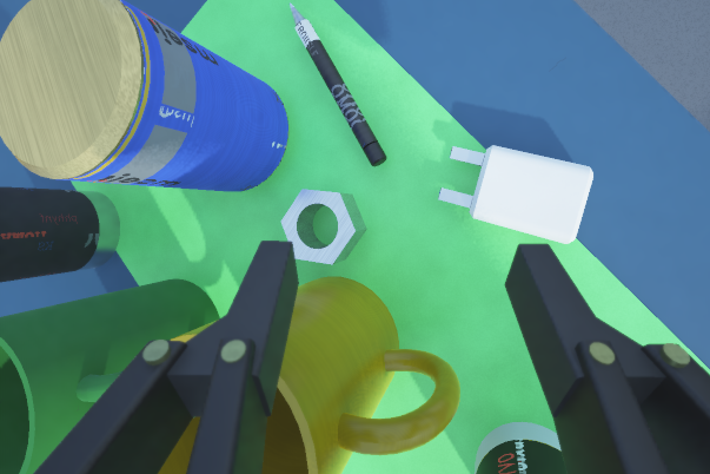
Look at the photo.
1. The gripper must shift which way to line up with the pen, left or right? Use a full sentence.
For alignment with the pen, the direction of travel is left.
2. would 27 millimeters of forward travel leave the gripper short of the charger
yes
3. how far forward must the claw go to be level with the mug near (75, 356)
Answer in millimetres. Use a full sentence.
The fingertips would come level with the mug near (75, 356) after a forward move of 12 millimeters.
4. how much further does the gripper need to advance to be level with the can
Answer in millimetres. Use a full sentence.
Projected onto the approach axis, the distance from the fingertips to the can comes to 48 millimeters.
